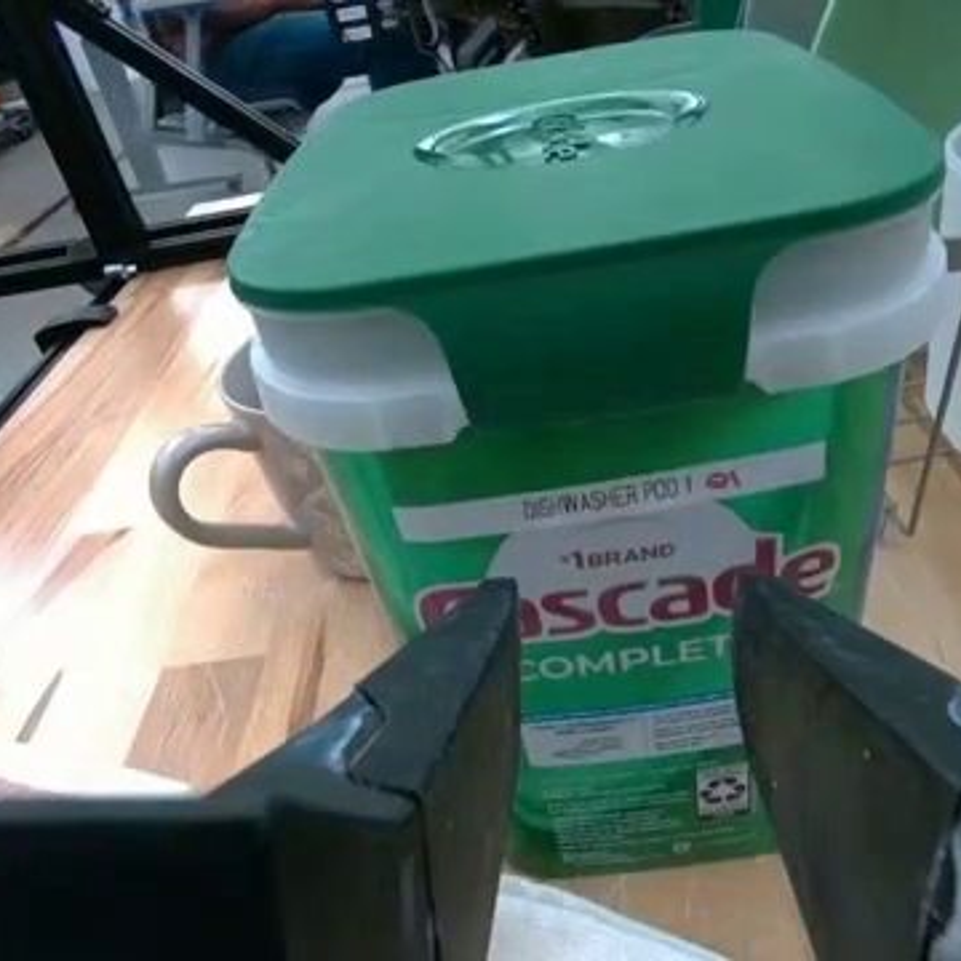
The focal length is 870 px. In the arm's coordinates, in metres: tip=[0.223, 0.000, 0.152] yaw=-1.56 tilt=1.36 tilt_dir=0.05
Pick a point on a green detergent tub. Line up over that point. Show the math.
Green detergent tub: at (596, 348)
Where the gripper would land: below the picture
Error right in the picture ≈ 0.000 m
Error up in the picture ≈ 0.045 m
Picture right, in the arm's axes = (cos(yaw), sin(yaw)) = (cos(-1.56), sin(-1.56)) = (0.011, -1.000)
Picture up, in the arm's axes = (-sin(yaw), cos(yaw)) = (1.000, 0.011)
Move = error right * picture right + error up * picture up = 0.000 * (0.011, -1.000) + 0.045 * (1.000, 0.011) = (0.045, 0.000) m
Goal = tip + move = (0.223, 0.000) + (0.045, 0.000) = (0.268, 0.000) m
Length of the move = sqrt(0.045^2 + 0.000^2) = 0.045 m
Already lined up (within 0.02 m)? 0.045 >= 0.02, so no
